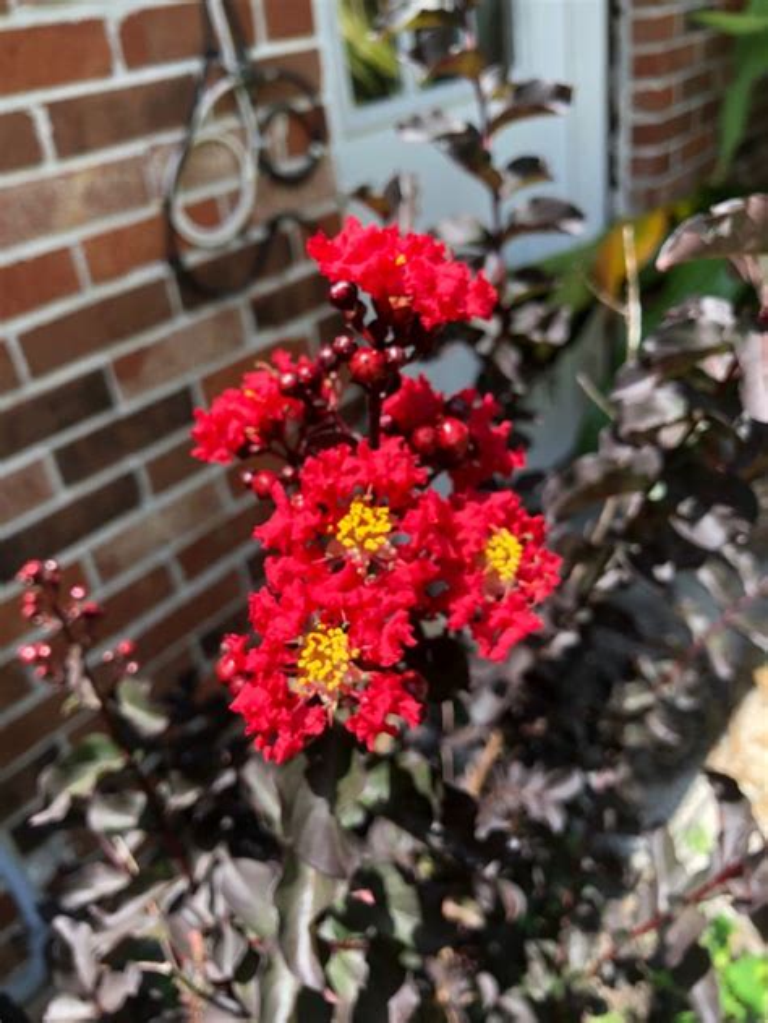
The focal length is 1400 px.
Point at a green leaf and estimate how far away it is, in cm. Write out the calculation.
Location: (302, 918)
Opposite edges: (297, 856), (307, 986)
Size in pixels = √((307 − 297)² + (986 − 856)²) = 130 px
Real size ≈ 3.4 cm
Depth = focal length × real size / size in pixels = 1400 × 3.4 / 130 = 36.6 cm
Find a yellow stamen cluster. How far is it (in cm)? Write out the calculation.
Location: (324, 659)
Opposite edges: (315, 688), (336, 626)
Size in pixels = √((336 − 315)² + (688 − 626)²) = 65 px
Real size ≈ 1.5 cm
Depth = focal length × real size / size in pixels = 1400 × 1.5 / 65 = 32.3 cm
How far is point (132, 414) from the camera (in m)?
0.495
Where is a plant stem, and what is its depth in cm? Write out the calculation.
Location: (127, 753)
Opposite edges: (52, 600), (192, 882)
Size in pixels = √((192 − 52)² + (882 − 600)²) = 315 px
Real size ≈ 9.7 cm
Depth = focal length × real size / size in pixels = 1400 × 9.7 / 315 = 43.1 cm
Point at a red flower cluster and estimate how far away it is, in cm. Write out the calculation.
Location: (375, 508)
Opposite edges: (350, 727), (404, 235)
Size in pixels = √((404 − 350)² + (727 − 235)²) = 495 px
Real size ≈ 12.1 cm
Depth = focal length × real size / size in pixels = 1400 × 12.1 / 495 = 34.2 cm
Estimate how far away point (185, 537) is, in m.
0.534
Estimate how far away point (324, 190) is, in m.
0.549
